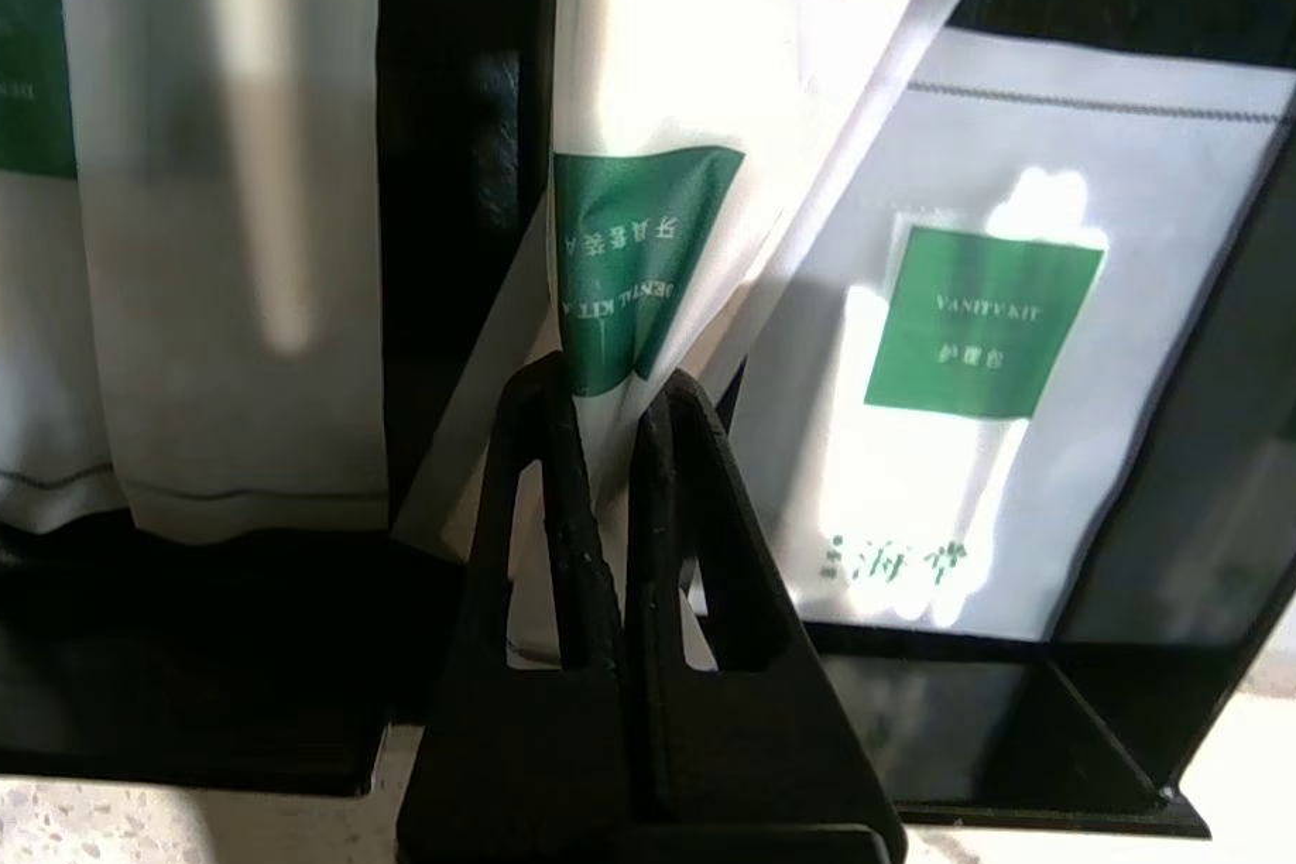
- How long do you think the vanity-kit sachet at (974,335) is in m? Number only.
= 0.095
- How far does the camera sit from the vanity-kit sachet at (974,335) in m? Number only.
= 0.137
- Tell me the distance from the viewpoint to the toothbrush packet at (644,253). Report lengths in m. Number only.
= 0.119
